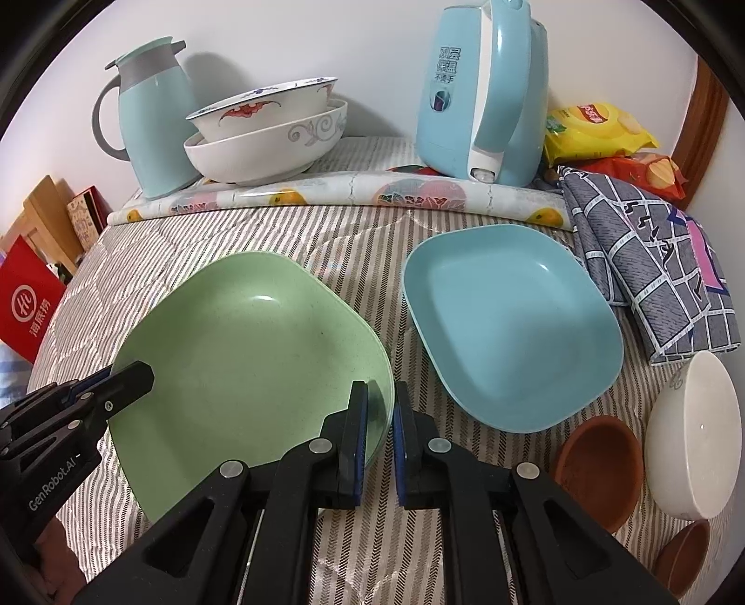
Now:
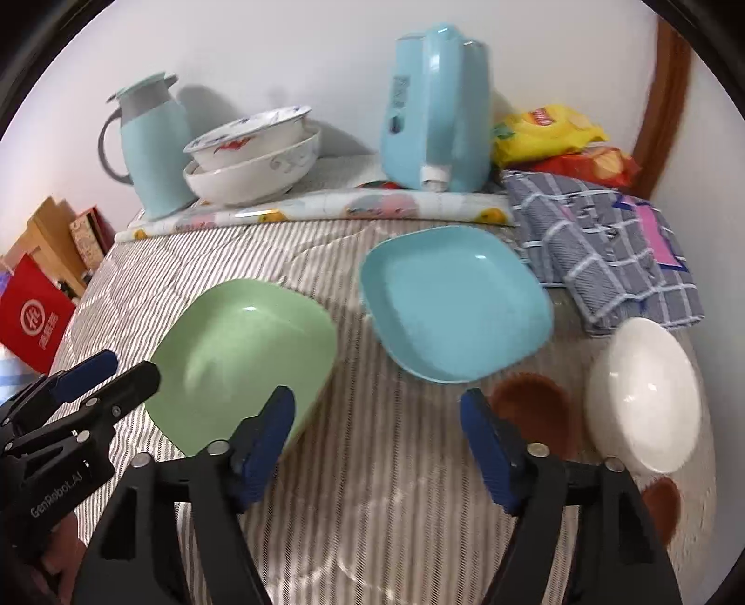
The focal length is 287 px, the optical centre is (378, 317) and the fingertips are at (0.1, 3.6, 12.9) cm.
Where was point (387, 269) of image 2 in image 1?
[434, 271]
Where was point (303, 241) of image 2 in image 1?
[325, 230]
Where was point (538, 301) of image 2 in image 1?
[610, 324]
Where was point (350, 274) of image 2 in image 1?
[384, 274]
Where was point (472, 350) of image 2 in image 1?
[537, 382]
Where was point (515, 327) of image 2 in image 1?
[584, 355]
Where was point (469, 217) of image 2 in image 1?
[521, 215]
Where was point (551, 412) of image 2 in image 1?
[620, 461]
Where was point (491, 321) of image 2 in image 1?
[557, 346]
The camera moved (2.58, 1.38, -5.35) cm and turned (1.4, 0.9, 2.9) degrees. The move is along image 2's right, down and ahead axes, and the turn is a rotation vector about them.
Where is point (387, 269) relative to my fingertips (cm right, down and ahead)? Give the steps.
Same point in image 1: (434, 271)
Lens distortion: small
With the camera's turn undone = (434, 271) rotated by (-1.4, -0.9, -2.9) degrees = (427, 276)
Shift in x = 427 - 387 = 40 px
Pixels from centre = 427 - 378 = 49 px
Depth = (focal length * move right - pixels from centre * move ahead) / shift = (287 * 2.58 - 49 * (-5.35)) / 40 = (740.46 - (-262.15)) / 40 = 1002.61 / 40 = 25.1 cm
Right of the camera = (x - centre x) * depth / focal length = (387 - 378) * 25.1 / 287 = 0.8 cm
Down from the camera = (y - centre y) * depth / focal length = (269 - 317) * 25.1 / 287 = -4.2 cm
From the fingertips = (right, down, depth) - fingertips = (0.8, -4.2, 25.1) - (0.1, 3.6, 12.9) = (0.7, -7.8, 12.2) cm
Between the fingers? no
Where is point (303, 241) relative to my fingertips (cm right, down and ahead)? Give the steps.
Same point in image 1: (325, 230)
Lens distortion: small
With the camera's turn undone = (325, 230) rotated by (-1.4, -0.9, -2.9) degrees = (317, 240)
Shift in x = 317 - 303 = 14 px
Pixels from centre = 317 - 378 = -61 px
Depth = (focal length * move right - pixels from centre * move ahead) / shift = (287 * 2.58 - (-61) * (-5.35)) / 14 = (740.46 - 326.35) / 14 = 414.11 / 14 = 29.6 cm
Right of the camera ≈ -8.1 cm
Down from the camera ≈ -8.2 cm
From the fingertips = (right, down, depth) - fingertips = (-8.1, -8.2, 29.6) - (0.1, 3.6, 12.9) = (-8.2, -11.8, 16.7) cm
Between the fingers? no
